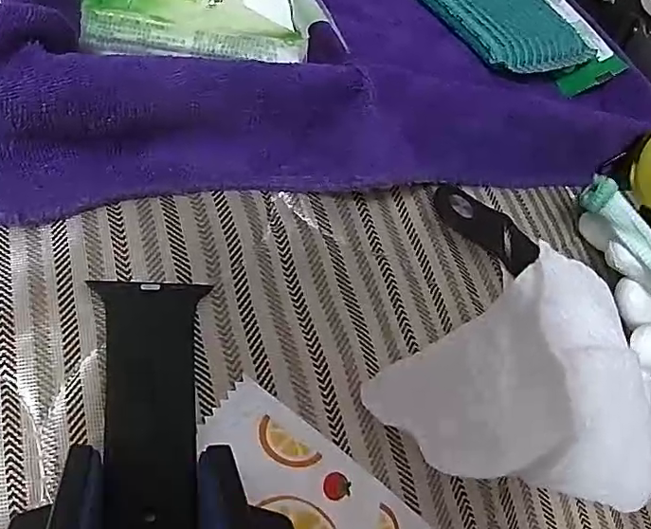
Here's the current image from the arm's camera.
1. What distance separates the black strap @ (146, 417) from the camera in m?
It's 0.121 meters away.
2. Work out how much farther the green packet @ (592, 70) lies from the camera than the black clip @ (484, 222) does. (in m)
0.105 meters more distance.
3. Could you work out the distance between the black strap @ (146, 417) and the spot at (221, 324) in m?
Best guess: 0.034 meters.
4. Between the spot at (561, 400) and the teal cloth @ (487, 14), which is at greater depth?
The teal cloth @ (487, 14) lies farther out.
